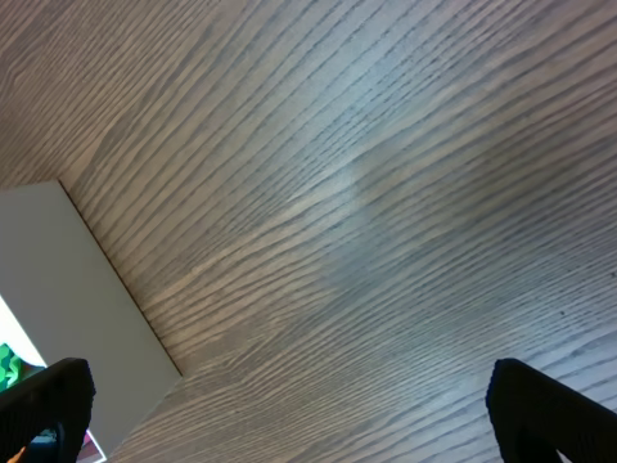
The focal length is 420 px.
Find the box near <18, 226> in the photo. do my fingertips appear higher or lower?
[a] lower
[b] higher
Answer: a
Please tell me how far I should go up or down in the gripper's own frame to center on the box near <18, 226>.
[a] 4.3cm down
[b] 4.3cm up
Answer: a
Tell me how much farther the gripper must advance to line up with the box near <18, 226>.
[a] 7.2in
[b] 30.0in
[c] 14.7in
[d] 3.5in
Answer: a
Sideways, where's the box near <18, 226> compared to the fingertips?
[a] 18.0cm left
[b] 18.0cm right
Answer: a
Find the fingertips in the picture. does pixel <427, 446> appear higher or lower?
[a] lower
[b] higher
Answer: a
